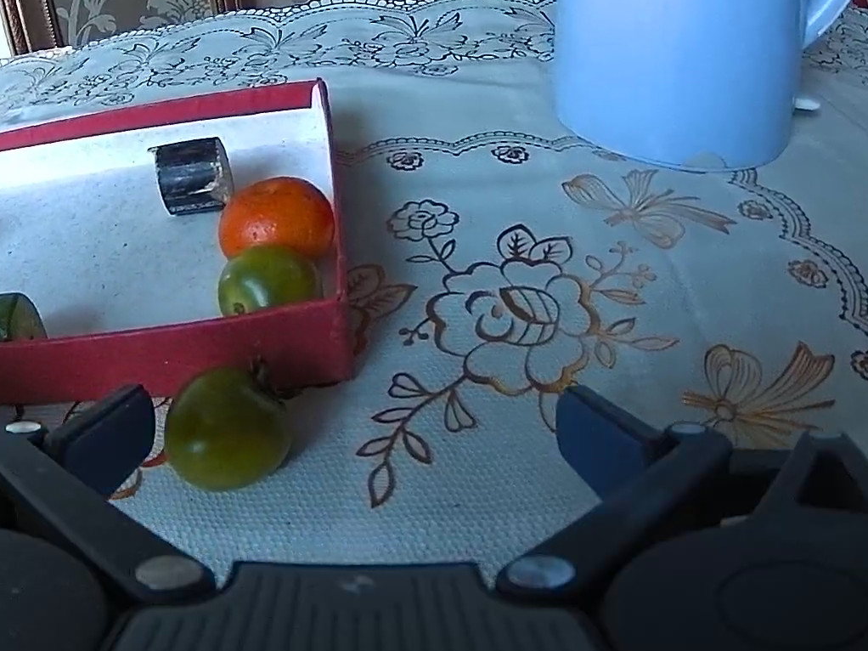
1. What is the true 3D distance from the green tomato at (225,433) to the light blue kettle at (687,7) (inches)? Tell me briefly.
It's about 10.6 inches.
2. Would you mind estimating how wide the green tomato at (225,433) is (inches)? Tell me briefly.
Around 1.3 inches across.
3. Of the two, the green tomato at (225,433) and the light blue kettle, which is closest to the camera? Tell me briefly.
The green tomato, I think.
